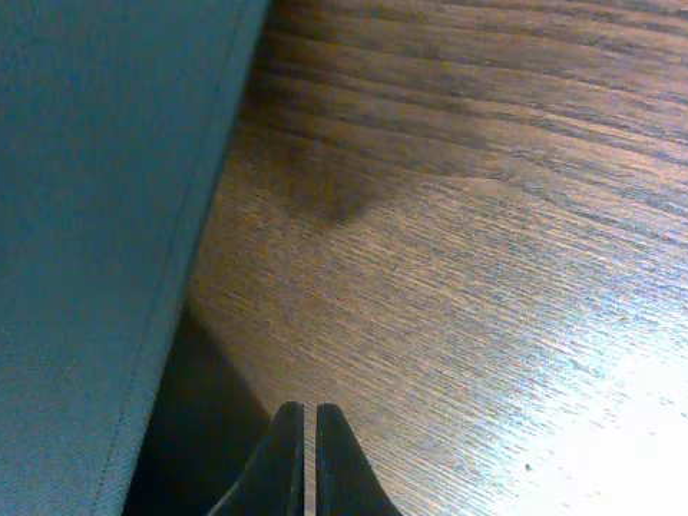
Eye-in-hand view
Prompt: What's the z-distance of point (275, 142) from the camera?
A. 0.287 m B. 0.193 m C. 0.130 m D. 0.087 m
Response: C

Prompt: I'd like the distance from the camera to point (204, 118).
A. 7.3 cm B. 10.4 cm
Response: B

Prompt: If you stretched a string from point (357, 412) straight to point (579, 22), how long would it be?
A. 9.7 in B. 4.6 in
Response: B

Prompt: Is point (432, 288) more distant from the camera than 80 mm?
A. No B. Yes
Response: B

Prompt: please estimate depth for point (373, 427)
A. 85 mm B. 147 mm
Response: B

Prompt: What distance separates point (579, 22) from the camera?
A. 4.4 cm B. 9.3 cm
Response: B

